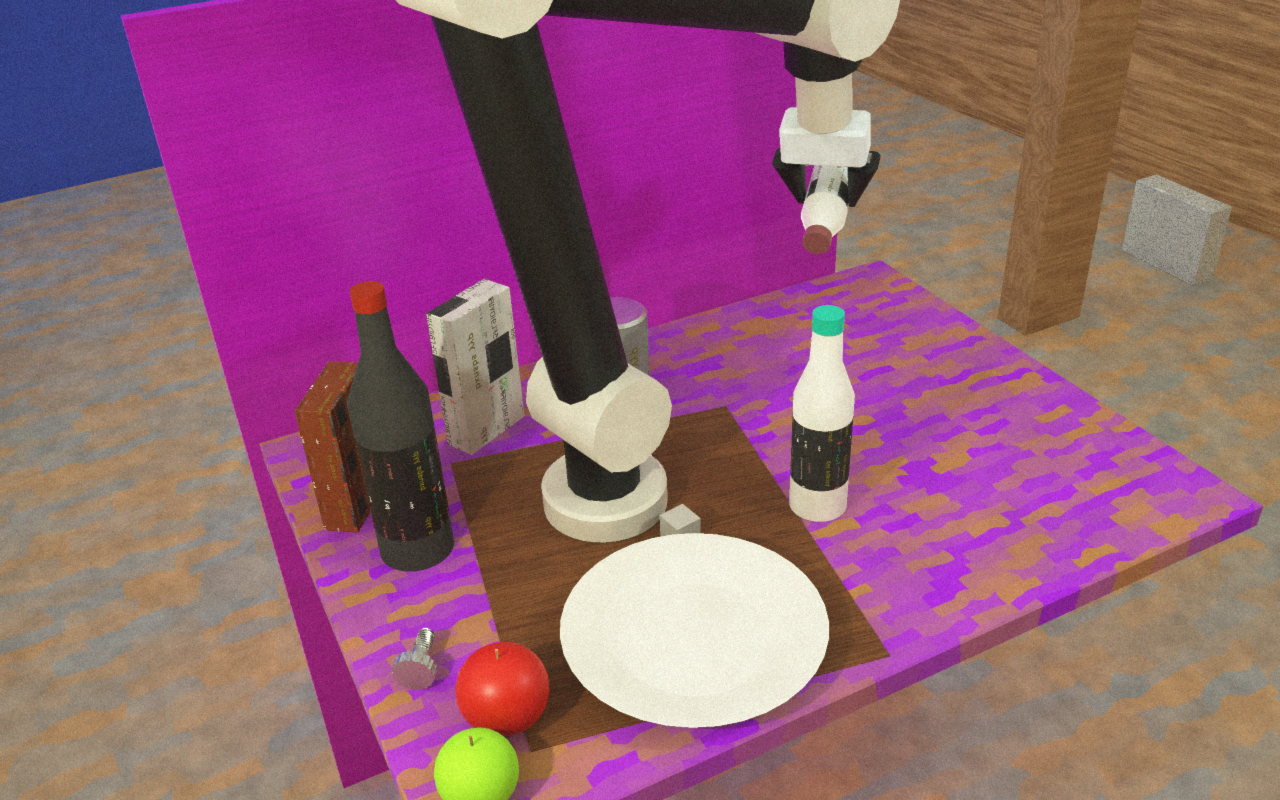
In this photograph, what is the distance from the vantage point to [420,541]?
114.5cm

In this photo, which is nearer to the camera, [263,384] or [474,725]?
[474,725]

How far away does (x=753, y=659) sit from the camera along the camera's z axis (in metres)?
1.040

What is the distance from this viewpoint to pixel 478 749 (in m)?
0.900

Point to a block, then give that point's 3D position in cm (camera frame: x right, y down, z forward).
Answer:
(679, 521), at (4.0, 12.2, 116.4)

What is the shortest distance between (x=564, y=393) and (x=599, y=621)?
21.8 centimetres

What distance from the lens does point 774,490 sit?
124.6cm

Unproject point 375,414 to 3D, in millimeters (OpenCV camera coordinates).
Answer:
(-242, 13, 1059)

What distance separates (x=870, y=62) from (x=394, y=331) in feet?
11.593

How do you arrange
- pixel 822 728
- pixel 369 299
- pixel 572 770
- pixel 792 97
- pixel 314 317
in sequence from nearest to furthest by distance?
1. pixel 572 770
2. pixel 369 299
3. pixel 314 317
4. pixel 792 97
5. pixel 822 728

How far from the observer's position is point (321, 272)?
55.98 inches

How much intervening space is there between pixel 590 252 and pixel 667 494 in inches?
12.96

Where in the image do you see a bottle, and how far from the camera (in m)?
(822, 424), 1.131 m

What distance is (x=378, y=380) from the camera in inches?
41.45

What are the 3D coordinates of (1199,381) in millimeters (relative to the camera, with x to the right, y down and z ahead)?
(1320, -44, 2736)

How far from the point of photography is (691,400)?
1396mm

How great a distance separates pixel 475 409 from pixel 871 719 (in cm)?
101.0

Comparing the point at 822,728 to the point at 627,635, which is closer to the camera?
the point at 627,635

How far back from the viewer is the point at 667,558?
1140mm
